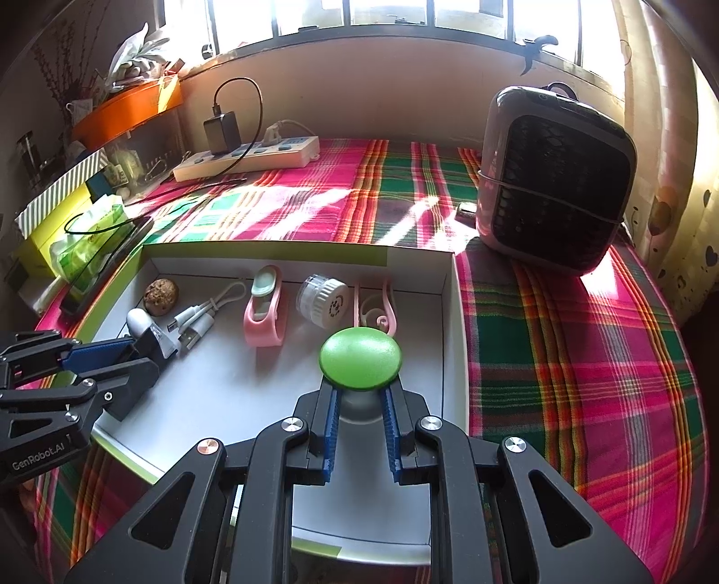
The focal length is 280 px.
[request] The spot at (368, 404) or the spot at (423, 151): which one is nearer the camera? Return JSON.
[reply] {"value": "spot at (368, 404)"}
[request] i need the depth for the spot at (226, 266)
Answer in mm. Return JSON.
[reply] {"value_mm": 181}
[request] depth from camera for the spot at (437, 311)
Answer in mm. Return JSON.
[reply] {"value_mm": 161}
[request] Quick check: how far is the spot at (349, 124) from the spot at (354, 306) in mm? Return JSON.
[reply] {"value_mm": 425}
